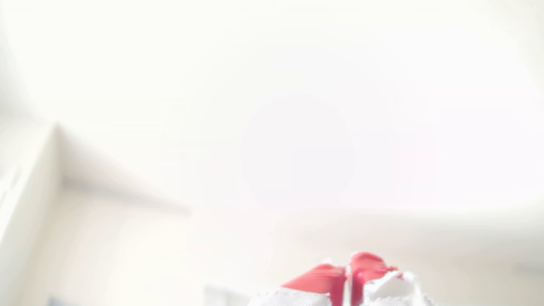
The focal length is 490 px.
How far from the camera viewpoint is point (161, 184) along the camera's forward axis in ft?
2.694

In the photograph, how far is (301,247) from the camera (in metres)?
0.833

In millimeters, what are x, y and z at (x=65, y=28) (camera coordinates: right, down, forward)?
(-316, -190, 654)

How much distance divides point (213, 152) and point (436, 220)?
389 millimetres

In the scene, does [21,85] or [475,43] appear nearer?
[475,43]

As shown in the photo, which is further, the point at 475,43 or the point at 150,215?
the point at 150,215

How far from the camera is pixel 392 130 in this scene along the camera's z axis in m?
0.702

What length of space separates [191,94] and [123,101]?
4.56 inches

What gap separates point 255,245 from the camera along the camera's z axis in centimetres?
82.4

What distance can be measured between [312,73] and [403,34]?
13.7 centimetres

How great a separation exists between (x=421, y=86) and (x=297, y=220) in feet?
1.054

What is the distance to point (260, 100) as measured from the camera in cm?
69.8

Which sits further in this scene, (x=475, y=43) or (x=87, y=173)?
(x=87, y=173)

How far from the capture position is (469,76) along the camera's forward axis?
62.8 cm

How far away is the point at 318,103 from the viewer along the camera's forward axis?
27.19 inches

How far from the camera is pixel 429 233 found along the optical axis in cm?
81.5

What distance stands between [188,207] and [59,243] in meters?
0.250

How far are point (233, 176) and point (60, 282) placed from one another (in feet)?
1.139

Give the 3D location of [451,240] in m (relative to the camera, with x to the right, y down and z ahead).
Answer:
(0.318, 0.155, 0.819)

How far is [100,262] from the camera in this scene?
2.471 ft

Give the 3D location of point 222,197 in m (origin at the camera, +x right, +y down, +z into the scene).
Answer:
(-0.084, 0.074, 0.821)
